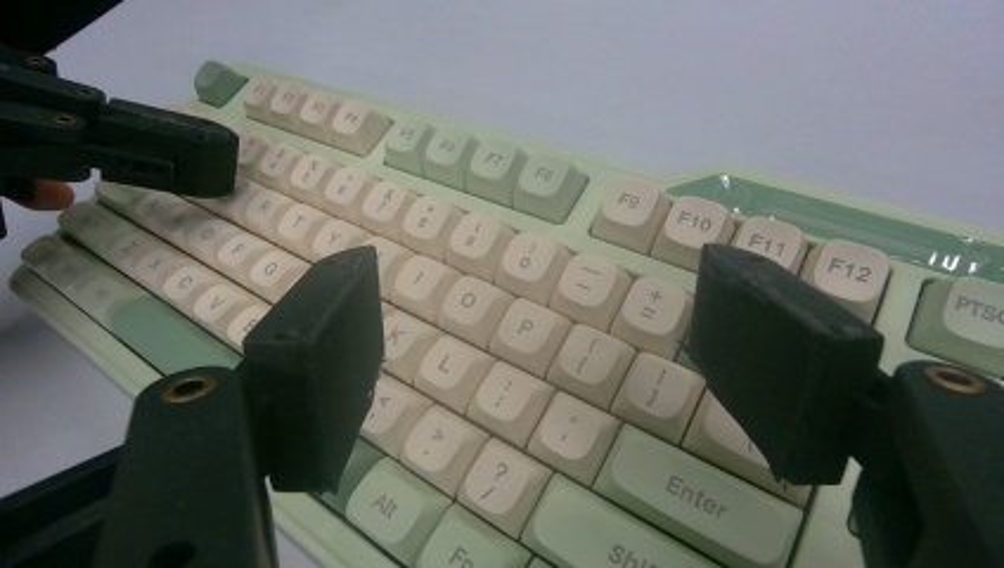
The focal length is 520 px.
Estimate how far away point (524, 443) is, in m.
0.126
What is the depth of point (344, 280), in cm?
8.5
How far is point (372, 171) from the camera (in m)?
0.191
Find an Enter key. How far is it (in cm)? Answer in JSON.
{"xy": [697, 495], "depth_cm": 11.0}
